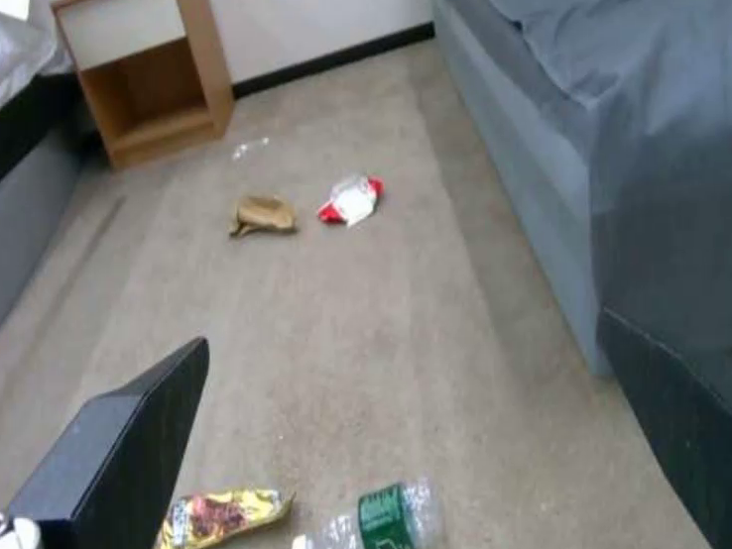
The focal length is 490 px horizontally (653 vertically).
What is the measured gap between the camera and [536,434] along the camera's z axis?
646mm

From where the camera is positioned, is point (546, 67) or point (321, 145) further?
point (321, 145)

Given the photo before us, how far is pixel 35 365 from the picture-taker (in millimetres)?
1025

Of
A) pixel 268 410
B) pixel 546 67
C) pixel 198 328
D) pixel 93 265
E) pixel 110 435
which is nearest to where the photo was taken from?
pixel 110 435

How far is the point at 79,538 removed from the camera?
0.224ft

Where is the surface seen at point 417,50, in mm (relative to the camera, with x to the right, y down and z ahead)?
(193, -634, 1856)

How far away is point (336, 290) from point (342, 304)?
4.1 centimetres

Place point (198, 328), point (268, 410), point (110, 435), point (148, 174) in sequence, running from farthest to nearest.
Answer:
point (148, 174) → point (198, 328) → point (268, 410) → point (110, 435)

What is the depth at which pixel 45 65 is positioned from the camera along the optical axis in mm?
1433

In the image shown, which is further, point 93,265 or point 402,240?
point 93,265

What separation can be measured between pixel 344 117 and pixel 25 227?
36.93 inches

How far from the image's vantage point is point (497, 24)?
0.839 m

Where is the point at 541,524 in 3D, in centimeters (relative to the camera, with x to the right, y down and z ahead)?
(20.3, 21.8, 56.2)

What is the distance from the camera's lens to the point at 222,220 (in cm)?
128.2

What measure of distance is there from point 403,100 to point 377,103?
89mm

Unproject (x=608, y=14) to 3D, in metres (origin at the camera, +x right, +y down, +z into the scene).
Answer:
(0.343, -0.276, 0.692)

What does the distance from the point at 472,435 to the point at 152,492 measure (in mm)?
622

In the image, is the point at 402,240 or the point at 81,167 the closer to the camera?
the point at 402,240

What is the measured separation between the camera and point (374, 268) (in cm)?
98.7

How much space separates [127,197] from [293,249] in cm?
73.9

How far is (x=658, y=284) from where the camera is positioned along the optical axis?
530mm

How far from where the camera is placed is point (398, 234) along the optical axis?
3.430ft

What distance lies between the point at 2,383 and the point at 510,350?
101.2 cm
